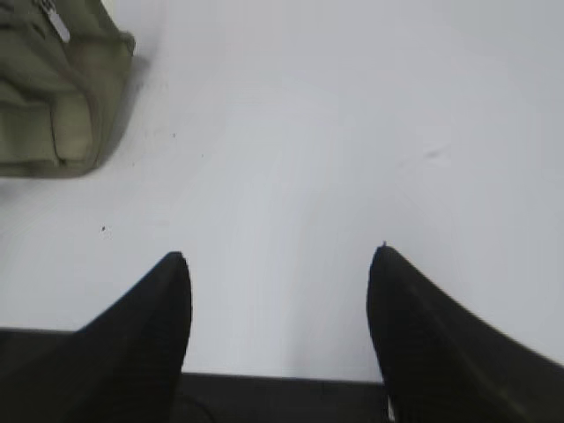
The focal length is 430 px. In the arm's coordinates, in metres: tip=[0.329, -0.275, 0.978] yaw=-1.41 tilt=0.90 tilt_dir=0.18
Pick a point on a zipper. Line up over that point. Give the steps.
Zipper: pixel (63, 34)
Going straight down, the gripper lands at: (281, 361)
Offset right in the picture ≈ -0.148 m
Offset up in the picture ≈ 0.206 m
Picture right, in the arm's axes = (cos(yaw), sin(yaw)) = (cos(-1.41), sin(-1.41)) = (0.160, -0.987)
Picture up, in the arm's axes = (-sin(yaw), cos(yaw)) = (0.987, 0.160)
Move = offset right × picture right + offset up × picture up = -0.148 × (0.160, -0.987) + 0.206 × (0.987, 0.160) = (0.180, 0.179) m
Goal = tip + move = (0.329, -0.275) + (0.180, 0.179) = (0.509, -0.096) m
Length of the move = √(0.180² + 0.179²) = 0.254 m
Lined up to begin with (within 0.02 m)? 0.254 ≥ 0.02, so no
